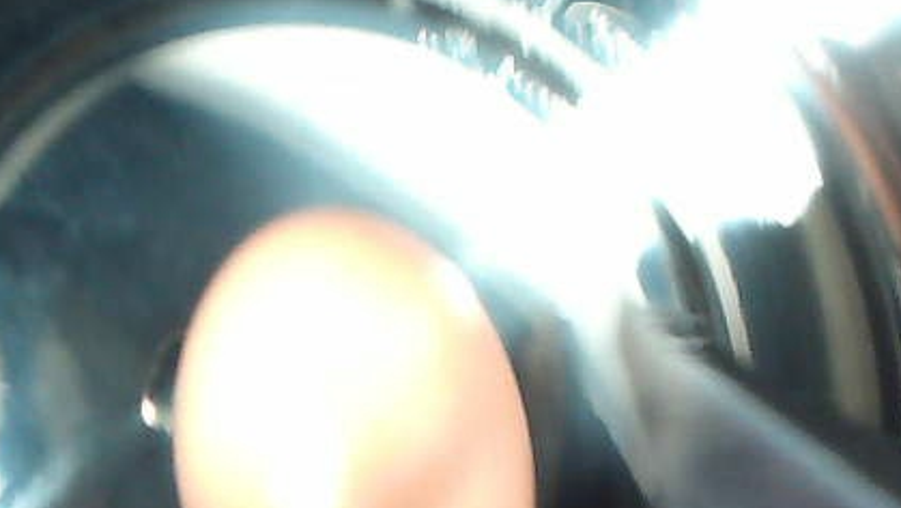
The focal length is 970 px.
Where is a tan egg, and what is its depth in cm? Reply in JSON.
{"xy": [349, 429], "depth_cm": 8.6}
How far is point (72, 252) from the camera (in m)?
0.168
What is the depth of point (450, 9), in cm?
16.9
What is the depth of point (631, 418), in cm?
11.1
